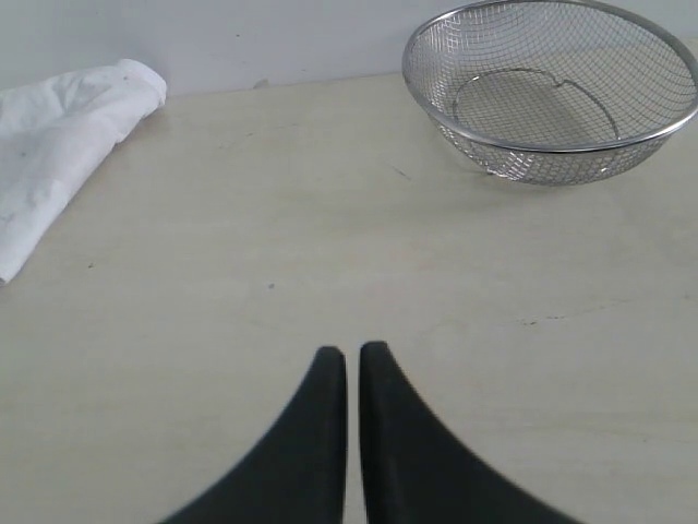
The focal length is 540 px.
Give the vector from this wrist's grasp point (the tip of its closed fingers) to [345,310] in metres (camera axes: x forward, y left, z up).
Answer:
(0.242, 0.003, -0.014)

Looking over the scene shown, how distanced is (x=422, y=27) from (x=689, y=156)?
277mm

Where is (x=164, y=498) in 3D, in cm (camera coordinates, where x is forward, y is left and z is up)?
(28.3, 9.6, -13.5)

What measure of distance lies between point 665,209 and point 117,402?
39.4 centimetres

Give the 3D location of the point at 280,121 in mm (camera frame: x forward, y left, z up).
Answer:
(595, 74, 131)

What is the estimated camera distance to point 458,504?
62 mm

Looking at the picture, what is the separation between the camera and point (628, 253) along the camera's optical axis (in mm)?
362

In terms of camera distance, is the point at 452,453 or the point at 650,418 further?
the point at 650,418

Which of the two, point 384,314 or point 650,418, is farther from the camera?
point 384,314

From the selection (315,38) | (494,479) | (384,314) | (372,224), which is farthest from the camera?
(315,38)

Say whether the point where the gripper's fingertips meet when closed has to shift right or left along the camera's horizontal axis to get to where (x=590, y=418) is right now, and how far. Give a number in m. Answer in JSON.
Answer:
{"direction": "right", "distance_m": 0.123}

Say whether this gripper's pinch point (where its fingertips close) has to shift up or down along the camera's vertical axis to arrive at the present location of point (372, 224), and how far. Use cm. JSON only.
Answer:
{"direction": "up", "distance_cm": 4.6}

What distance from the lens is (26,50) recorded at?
2.218ft

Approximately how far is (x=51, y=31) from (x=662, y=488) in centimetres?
74.1

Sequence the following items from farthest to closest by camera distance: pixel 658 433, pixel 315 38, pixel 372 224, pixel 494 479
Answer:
pixel 315 38 > pixel 372 224 > pixel 658 433 > pixel 494 479

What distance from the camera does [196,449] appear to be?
0.989 feet

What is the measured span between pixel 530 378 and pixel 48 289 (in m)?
0.36

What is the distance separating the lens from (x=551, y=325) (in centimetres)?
32.7

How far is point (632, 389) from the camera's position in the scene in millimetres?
288

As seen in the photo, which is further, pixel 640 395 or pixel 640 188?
pixel 640 188

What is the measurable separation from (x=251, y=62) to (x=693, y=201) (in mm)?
487

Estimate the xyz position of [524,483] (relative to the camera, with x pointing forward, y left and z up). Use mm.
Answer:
(260, -84, -117)

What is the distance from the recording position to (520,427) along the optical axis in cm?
28.1

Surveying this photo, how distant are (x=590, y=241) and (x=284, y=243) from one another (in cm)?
22.6

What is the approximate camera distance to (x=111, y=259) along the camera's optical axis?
1.470ft

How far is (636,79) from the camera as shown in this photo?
491 millimetres

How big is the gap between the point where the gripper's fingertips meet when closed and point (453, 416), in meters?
0.19
